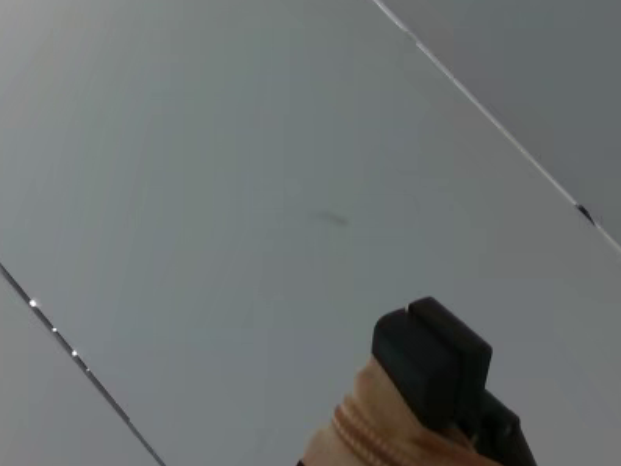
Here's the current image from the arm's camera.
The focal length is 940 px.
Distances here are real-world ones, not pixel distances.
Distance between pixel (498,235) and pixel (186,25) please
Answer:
32.9 cm
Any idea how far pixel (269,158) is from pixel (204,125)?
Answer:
6.4 cm
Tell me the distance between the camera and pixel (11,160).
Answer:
79.8 cm
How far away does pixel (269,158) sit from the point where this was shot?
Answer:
81.8 cm
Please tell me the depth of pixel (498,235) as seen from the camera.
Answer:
81.9 cm
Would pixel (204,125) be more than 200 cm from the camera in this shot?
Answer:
nope
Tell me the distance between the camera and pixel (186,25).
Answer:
83.7 cm
